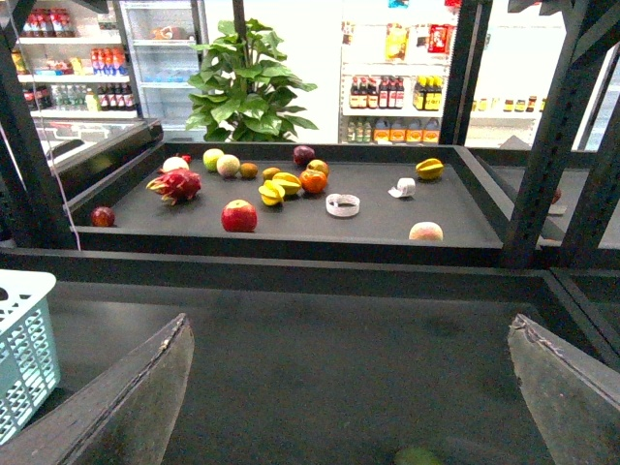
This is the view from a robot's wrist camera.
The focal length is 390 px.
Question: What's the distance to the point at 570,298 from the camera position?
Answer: approx. 72.4 cm

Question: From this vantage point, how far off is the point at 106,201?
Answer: approx. 118.2 cm

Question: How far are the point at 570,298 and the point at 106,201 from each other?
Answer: approx. 123.3 cm

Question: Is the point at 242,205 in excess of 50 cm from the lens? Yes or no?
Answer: yes

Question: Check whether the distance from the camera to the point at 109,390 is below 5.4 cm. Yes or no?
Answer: no

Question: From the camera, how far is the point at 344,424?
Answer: approx. 58.5 cm

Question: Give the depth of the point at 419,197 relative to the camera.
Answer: approx. 126.4 cm

